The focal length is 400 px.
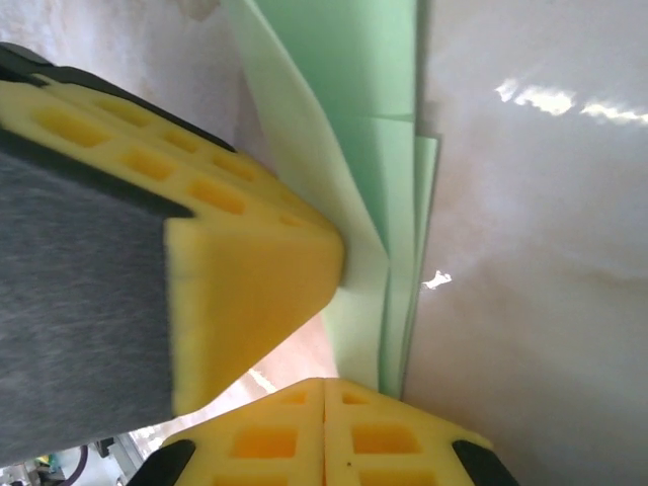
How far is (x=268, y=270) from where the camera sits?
0.065 metres

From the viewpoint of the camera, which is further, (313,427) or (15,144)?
(313,427)

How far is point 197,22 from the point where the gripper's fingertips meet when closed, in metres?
0.104

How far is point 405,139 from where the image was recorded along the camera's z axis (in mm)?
70

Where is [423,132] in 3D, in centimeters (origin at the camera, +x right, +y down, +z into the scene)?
(1.7, -2.0, 6.9)

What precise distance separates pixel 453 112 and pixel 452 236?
2.1 centimetres

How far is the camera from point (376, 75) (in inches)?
2.80

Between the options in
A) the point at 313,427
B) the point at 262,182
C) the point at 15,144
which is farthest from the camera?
the point at 262,182

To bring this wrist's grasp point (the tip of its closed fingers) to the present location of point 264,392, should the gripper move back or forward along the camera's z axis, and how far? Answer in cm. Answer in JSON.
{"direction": "forward", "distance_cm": 3.4}

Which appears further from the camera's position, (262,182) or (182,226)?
(262,182)

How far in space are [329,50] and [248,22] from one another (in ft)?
0.085

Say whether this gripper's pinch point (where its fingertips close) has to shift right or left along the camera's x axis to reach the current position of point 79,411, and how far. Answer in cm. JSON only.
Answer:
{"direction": "left", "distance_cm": 3.4}

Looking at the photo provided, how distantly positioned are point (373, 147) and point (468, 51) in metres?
0.023

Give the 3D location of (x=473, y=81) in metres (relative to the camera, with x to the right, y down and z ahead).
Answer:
(0.023, -0.026, 0.061)

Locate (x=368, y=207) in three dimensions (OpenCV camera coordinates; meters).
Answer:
(0.009, -0.008, 0.079)

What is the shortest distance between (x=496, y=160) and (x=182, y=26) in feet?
0.327

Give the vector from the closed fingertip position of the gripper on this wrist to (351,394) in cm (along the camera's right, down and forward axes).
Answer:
(0.5, -0.5, -1.2)

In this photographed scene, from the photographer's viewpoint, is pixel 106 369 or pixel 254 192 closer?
pixel 106 369

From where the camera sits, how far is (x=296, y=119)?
0.088 metres

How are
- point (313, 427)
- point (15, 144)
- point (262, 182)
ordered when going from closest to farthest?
point (15, 144), point (313, 427), point (262, 182)

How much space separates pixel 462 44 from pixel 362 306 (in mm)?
52

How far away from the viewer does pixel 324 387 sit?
83 mm

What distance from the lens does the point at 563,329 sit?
59mm

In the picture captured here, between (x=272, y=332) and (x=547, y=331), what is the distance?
4.5cm

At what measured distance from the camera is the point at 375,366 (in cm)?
8.5

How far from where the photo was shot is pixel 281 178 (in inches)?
3.83

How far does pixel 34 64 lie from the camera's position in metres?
0.077
